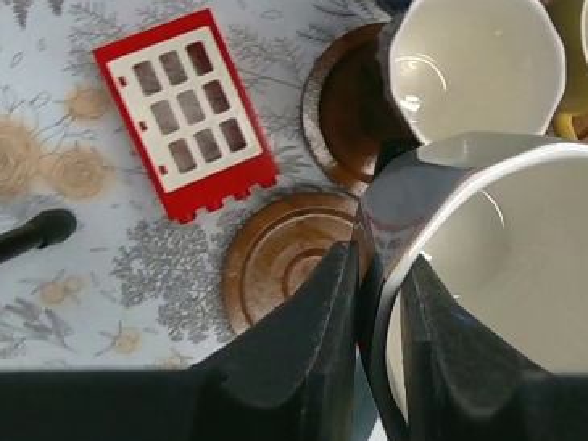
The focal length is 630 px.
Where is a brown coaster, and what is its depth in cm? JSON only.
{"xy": [279, 247], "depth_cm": 36.8}
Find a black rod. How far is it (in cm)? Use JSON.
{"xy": [53, 226], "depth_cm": 32.3}
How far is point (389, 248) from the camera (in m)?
0.129
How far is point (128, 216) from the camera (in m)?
0.354
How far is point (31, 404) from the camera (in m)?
0.032
